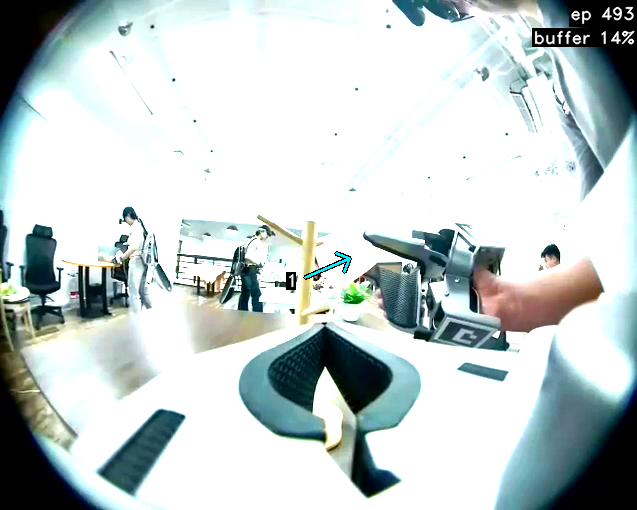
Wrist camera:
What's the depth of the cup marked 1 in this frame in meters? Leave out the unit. 0.21
